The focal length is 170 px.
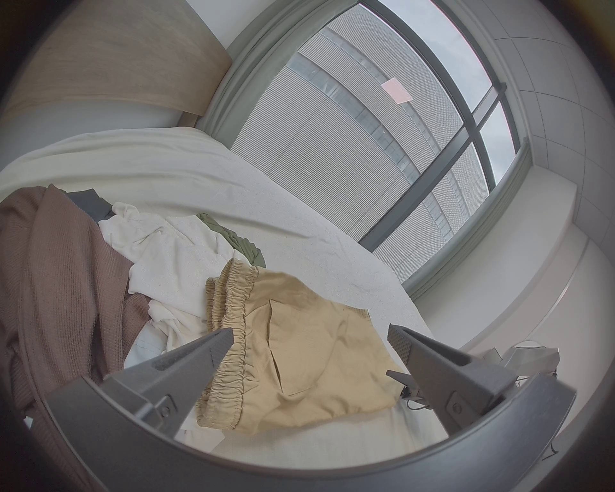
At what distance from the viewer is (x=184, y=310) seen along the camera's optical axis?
141mm

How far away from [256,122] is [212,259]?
1.082 meters

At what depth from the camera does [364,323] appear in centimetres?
44.0

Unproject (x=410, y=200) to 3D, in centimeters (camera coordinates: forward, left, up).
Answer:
(122.9, -87.6, 38.8)

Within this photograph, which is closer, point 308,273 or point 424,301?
point 308,273

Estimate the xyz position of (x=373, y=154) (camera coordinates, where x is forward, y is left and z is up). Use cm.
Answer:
(110.4, -50.5, 69.1)

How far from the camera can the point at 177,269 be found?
16.8 centimetres

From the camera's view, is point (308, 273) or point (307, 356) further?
point (308, 273)

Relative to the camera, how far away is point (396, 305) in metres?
0.784

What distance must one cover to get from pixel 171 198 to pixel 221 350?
13.86 inches

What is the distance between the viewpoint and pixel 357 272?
746 millimetres

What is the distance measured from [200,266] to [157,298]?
0.232 feet

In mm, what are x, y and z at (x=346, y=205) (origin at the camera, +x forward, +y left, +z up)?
(1300, -321, 331)

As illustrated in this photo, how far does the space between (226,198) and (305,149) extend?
820 mm

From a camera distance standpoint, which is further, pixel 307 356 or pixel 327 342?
pixel 327 342

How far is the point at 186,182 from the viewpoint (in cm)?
35.6

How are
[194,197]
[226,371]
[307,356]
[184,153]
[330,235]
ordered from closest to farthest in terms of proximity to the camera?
[226,371] < [307,356] < [194,197] < [184,153] < [330,235]

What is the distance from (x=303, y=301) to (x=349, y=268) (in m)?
0.456

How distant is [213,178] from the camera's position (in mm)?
472

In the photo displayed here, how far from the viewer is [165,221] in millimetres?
216

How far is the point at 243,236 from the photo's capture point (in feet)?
1.237

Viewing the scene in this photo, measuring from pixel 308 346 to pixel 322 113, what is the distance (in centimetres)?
124.8

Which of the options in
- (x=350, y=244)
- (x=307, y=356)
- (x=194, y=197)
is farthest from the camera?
(x=350, y=244)
